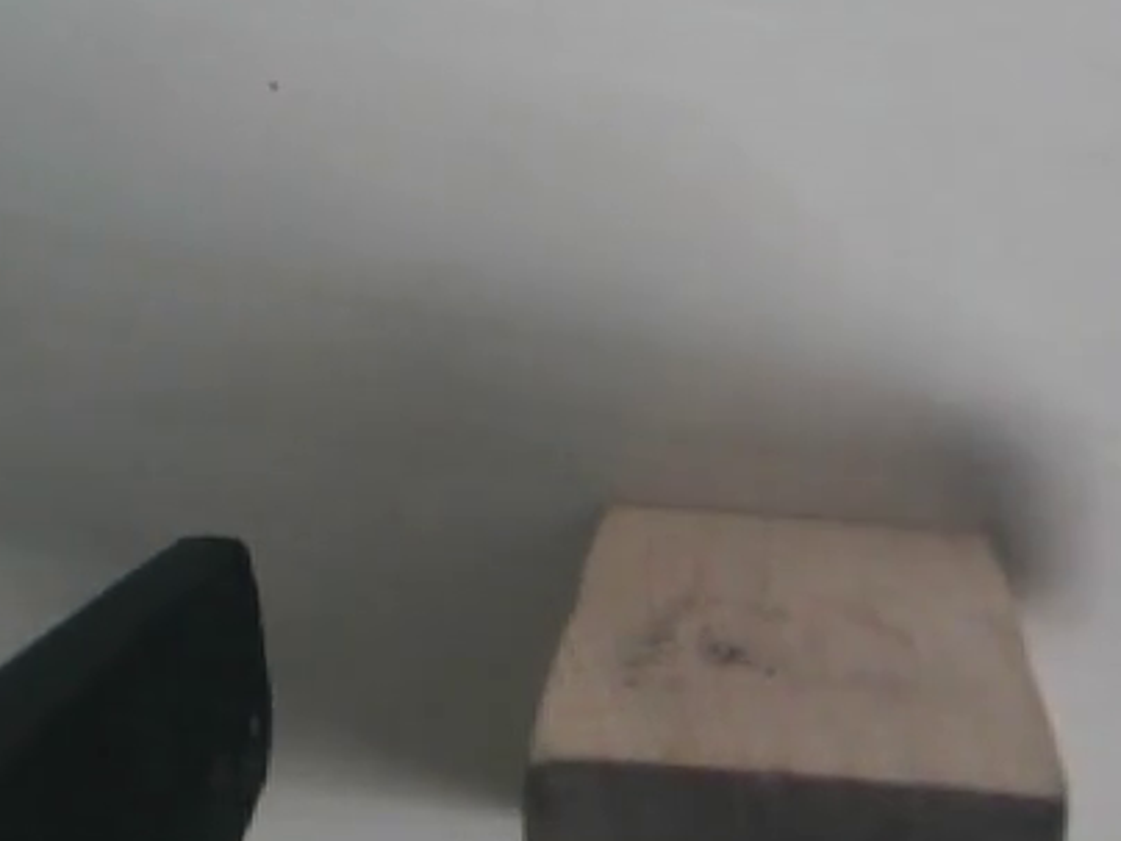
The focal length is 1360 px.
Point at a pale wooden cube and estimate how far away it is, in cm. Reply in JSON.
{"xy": [800, 772], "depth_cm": 9.9}
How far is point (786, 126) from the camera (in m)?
0.13
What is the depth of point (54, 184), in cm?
13.7
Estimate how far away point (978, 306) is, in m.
0.14
